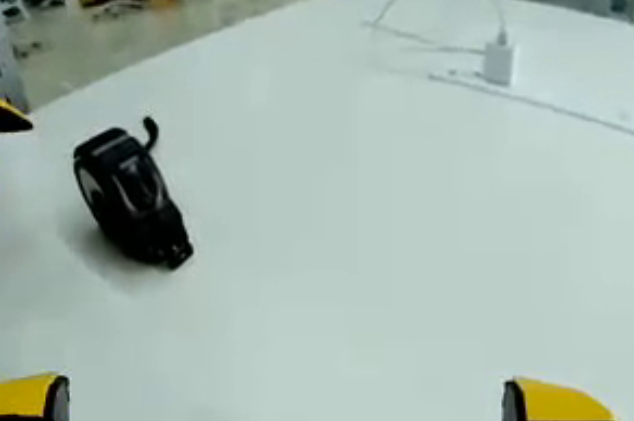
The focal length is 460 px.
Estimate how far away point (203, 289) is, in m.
0.291
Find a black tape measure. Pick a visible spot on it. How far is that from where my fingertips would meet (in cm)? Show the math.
Where the fingertips would meet: pixel (299, 367), depth ≈ 12.5 cm
Black tape measure: pixel (122, 187), depth ≈ 29.6 cm
Ahead = object depth - fingertip depth = 29.6 - 12.5 = 17.1 cm
Right of the fingertips ≈ -11.3 cm
Down from the fingertips ≈ -4.2 cm
Distance = sqrt(ahead^2 + right^2 + down^2) = sqrt(17.1^2 + (-11.3)^2 + (-4.2)^2) = 20.9 cm
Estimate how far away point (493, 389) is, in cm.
20.5
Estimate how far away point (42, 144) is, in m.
0.497
